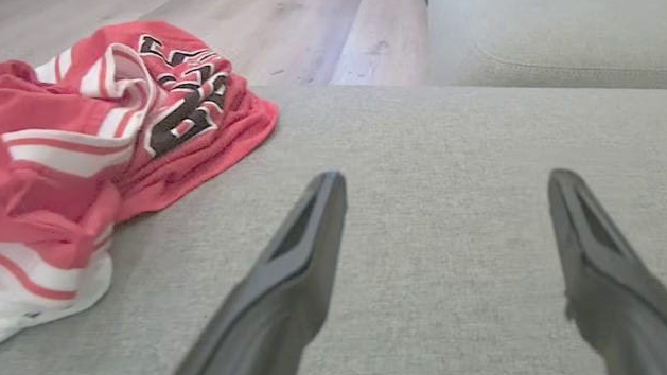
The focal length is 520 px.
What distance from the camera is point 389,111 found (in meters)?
0.384

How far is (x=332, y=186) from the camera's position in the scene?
100 millimetres

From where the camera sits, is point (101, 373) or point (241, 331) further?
point (101, 373)

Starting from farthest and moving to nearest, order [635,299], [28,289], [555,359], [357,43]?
[357,43], [28,289], [555,359], [635,299]

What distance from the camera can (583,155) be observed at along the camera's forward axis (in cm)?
30.4

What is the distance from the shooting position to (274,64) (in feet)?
4.969

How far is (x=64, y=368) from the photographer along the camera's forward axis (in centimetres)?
22.0

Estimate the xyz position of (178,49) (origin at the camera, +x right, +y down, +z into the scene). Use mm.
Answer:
(-108, -99, 390)

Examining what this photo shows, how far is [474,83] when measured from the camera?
63.1 centimetres

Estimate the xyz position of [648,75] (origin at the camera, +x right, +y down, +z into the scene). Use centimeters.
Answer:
(37.6, -13.4, 55.6)

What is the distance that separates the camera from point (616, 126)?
1.110 ft

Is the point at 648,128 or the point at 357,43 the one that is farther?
the point at 357,43

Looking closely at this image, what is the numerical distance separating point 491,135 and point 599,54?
344 mm

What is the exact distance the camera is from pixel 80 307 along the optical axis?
0.239 m

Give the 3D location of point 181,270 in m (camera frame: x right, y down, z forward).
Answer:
(-0.066, 0.037, 0.255)

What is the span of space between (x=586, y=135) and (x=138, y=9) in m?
2.004

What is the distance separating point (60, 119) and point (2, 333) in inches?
4.20

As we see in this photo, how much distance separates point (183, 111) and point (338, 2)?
187.8cm

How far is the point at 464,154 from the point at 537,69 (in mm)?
329

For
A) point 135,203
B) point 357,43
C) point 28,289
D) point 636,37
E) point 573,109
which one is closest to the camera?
point 28,289

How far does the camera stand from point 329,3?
2033mm

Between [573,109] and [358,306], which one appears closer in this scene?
[358,306]

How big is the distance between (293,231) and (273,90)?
1.195 ft
